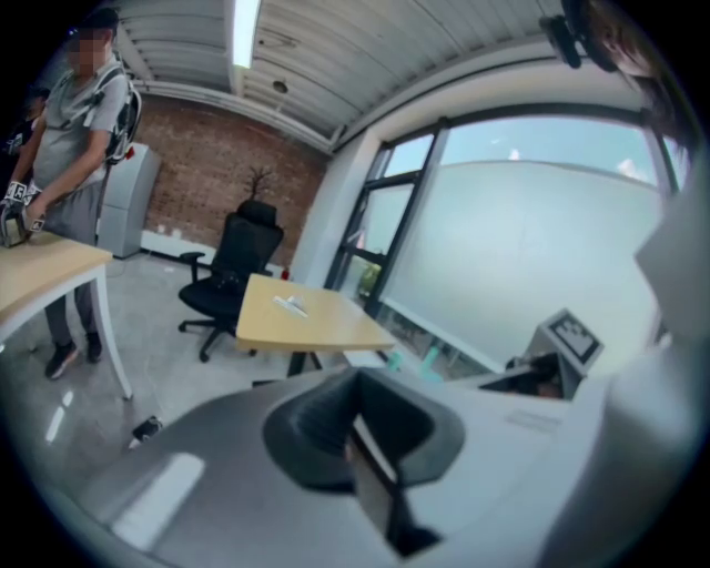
Depth estimate for the spot at pixel (428,354), please.
108.5 centimeters.
Out of the spot at pixel (434,194) and the spot at pixel (477,302), which is closer in?
The spot at pixel (477,302).
Roughly how far is the spot at pixel (409,366) from the spot at pixel (434,194) in the actual scene?
141.2 centimeters.
What depth does the camera see the spot at pixel (270,151) at?
214.7 centimeters.
Tell me how far into the scene the spot at pixel (409,366) sits, measured from the camera.
114.7 centimeters.
Compared with the spot at pixel (232,368), is the spot at pixel (500,361) closer to the camera?
Yep.
Measure the straight-line distance from the spot at pixel (270,151) to the spot at pixel (232,368).
308.2 centimeters.
